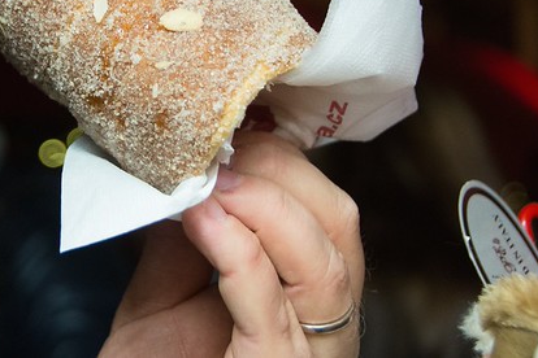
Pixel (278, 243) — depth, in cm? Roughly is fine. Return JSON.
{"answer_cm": 43}
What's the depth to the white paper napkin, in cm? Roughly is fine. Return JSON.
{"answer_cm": 45}
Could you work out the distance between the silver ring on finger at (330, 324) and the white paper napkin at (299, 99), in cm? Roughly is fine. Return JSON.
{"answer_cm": 8}
